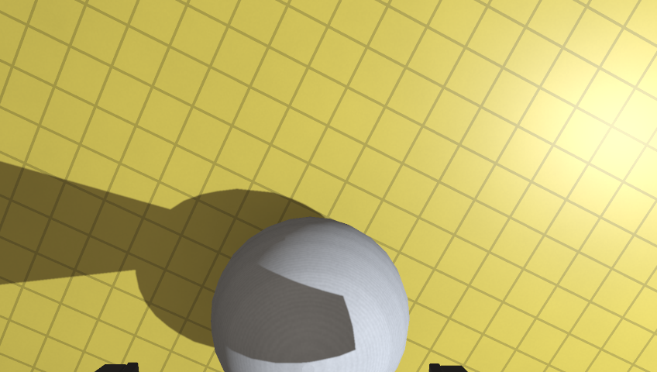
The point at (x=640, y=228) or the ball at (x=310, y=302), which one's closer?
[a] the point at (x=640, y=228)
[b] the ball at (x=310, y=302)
[b] the ball at (x=310, y=302)
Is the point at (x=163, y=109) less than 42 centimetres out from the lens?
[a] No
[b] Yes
[b] Yes
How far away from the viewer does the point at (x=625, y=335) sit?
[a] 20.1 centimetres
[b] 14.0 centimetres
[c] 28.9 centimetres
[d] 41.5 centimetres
[a] 20.1 centimetres
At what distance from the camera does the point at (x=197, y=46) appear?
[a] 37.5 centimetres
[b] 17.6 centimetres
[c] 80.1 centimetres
[b] 17.6 centimetres
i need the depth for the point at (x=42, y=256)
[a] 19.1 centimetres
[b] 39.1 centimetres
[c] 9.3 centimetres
[a] 19.1 centimetres
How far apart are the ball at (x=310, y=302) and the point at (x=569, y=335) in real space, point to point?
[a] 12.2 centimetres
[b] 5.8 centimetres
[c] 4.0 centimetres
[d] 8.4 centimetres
[a] 12.2 centimetres
